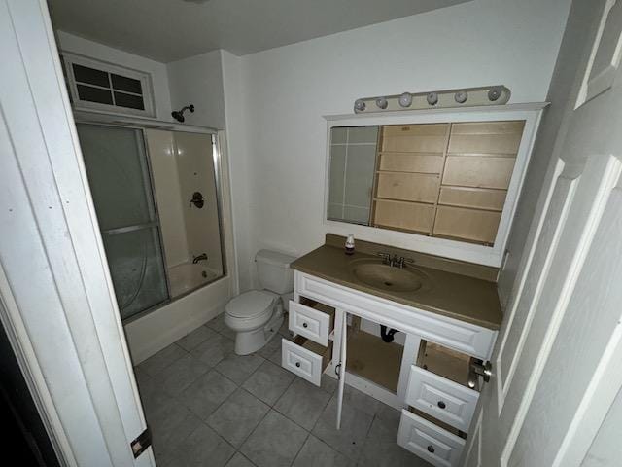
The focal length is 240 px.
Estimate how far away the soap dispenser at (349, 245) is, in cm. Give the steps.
Endpoints: (350, 234), (350, 254)
Actual span ≈ 14.4 cm
Apparent span = 254 - 234 = 20 px
Distance from the camera = focal length × actual span / apparent span = 240 × 14.4 / 20 = 172.8 cm
